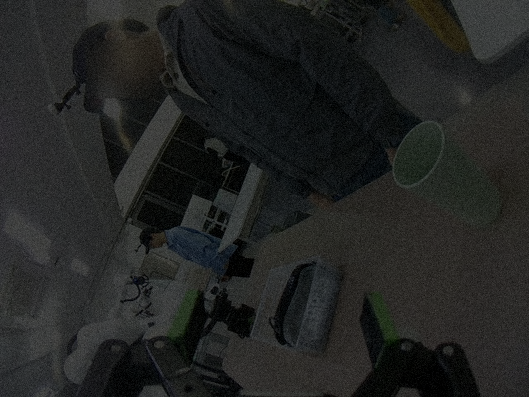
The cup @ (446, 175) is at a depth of 28.9 centimetres.
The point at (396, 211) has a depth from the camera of 60.0 centimetres.
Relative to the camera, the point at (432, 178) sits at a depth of 29.1 centimetres.
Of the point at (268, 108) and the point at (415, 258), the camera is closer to the point at (415, 258).
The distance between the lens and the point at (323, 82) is 57.4 centimetres.
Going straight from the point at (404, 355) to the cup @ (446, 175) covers 27.0 centimetres.
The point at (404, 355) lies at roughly 8.8 centimetres from the camera.
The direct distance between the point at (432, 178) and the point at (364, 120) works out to 33.4 centimetres.
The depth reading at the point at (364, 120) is 58.8 centimetres.
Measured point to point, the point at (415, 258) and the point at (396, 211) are 14.0 centimetres apart.
